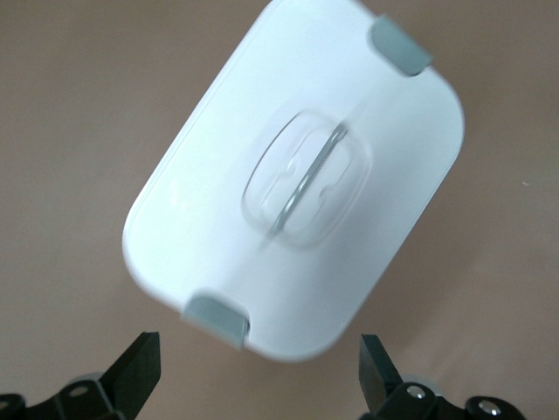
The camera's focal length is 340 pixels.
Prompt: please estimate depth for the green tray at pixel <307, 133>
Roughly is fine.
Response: Not in the image.

Prompt: Measure how far the white lid at pixel <297, 184> and point <37, 86> are from each other. Roughly is fine.
Response: 33 centimetres.

